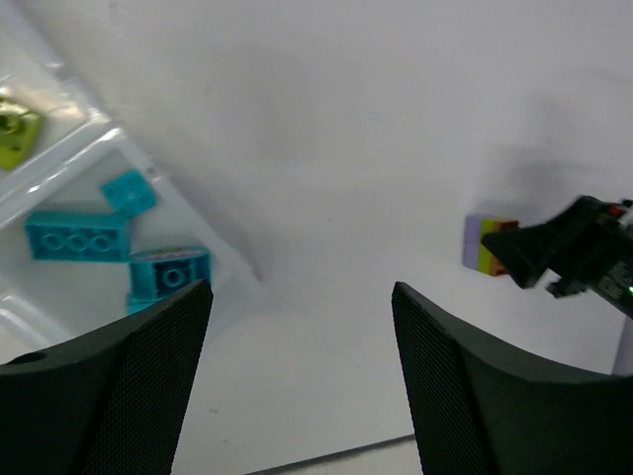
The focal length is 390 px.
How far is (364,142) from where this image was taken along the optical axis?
397 millimetres

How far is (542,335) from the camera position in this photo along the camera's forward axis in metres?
0.586

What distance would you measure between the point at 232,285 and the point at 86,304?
0.121 metres

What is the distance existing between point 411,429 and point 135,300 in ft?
1.298

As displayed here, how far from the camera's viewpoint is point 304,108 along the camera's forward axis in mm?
364

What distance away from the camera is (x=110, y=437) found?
0.256 ft

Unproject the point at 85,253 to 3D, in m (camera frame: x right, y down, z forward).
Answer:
(-0.173, 0.010, 0.289)

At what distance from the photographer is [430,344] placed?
3.98 inches

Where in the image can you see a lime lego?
(12, 134)

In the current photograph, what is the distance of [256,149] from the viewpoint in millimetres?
354

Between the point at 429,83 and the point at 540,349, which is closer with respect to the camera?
the point at 429,83

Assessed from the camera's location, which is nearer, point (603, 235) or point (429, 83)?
point (603, 235)

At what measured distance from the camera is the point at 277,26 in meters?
0.338

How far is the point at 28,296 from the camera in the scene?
0.267 meters

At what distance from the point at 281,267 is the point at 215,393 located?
0.466ft

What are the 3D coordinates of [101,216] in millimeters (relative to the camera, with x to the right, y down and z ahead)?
(-161, -18, 290)

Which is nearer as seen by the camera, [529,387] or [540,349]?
[529,387]

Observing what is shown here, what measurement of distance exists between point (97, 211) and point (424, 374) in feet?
0.945
